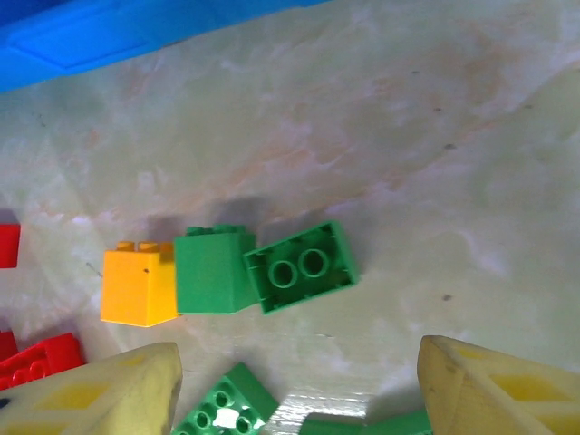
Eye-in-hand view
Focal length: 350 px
- If a left-to-right scan line sweeps across the photo, does it pass the gripper before or after the green brick near (212, 280)?
= after
- Which way, left or right, would I slide the gripper in a photo edit to move it toward the orange-yellow lego near (138, 276)?
= left
- Dragging the orange-yellow lego near (138, 276) to the right in the image: away from the centre or toward the centre?
= toward the centre
